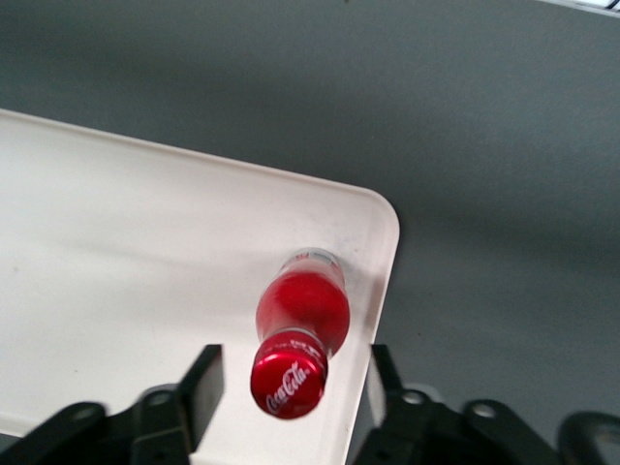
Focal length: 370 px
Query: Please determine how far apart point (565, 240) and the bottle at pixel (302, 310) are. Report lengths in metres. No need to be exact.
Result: ~0.26 m
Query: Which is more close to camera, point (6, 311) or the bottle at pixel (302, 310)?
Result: the bottle at pixel (302, 310)
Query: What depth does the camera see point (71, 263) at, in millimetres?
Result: ~316 mm
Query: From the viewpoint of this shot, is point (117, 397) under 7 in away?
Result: no
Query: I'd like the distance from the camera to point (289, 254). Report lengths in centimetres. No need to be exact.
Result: ~31 cm
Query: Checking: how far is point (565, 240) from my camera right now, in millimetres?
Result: ~311 mm
